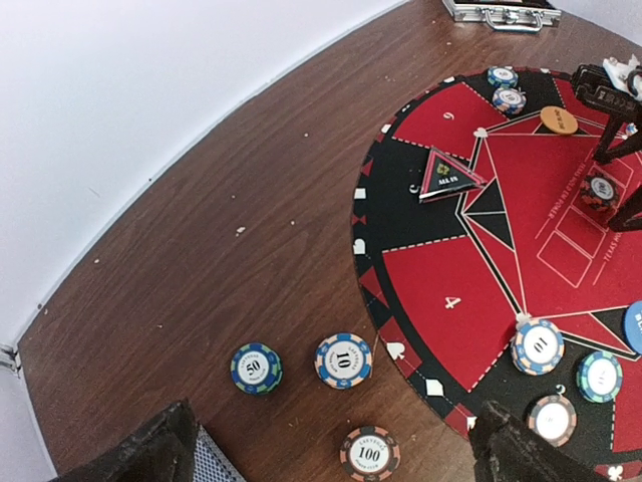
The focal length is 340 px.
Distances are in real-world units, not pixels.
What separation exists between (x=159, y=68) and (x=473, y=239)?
41.2 centimetres

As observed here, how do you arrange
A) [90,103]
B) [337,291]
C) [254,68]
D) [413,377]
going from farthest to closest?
[254,68] > [90,103] > [337,291] > [413,377]

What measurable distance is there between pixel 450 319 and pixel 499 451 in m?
0.181

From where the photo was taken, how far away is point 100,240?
0.380m

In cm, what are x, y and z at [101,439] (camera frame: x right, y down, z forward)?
(-23.2, 19.1, 25.2)

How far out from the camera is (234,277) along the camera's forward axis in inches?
12.15

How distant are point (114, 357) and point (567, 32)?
0.828 metres

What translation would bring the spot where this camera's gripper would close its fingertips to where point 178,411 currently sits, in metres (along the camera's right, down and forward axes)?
(-0.046, -0.006, -0.009)

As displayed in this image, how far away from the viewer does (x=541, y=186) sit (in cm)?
28.4

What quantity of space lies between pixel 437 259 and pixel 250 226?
18.3 cm

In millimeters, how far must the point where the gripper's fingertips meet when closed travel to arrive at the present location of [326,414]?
159

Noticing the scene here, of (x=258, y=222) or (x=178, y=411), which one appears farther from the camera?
(x=258, y=222)

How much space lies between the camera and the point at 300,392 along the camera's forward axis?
247mm

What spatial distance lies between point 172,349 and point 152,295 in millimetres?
68

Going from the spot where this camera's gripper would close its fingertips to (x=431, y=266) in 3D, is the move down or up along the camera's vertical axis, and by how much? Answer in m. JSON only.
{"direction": "up", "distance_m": 0.040}

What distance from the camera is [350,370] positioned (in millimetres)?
232

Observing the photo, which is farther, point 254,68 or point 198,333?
point 254,68

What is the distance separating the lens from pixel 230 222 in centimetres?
34.2

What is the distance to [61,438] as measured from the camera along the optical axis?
0.846 feet

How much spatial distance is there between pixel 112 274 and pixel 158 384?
15.7 cm

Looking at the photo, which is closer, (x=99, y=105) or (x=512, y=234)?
(x=512, y=234)

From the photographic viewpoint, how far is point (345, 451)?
0.202m

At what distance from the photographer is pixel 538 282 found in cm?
24.3

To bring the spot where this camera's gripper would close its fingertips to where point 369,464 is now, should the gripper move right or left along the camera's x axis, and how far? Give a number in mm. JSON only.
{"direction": "right", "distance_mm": 25}

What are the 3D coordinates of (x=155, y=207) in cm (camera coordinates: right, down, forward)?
(-21.8, -5.4, 38.1)

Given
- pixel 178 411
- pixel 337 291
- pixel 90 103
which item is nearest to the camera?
pixel 178 411

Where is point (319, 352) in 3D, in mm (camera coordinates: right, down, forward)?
(-8, 75, 243)
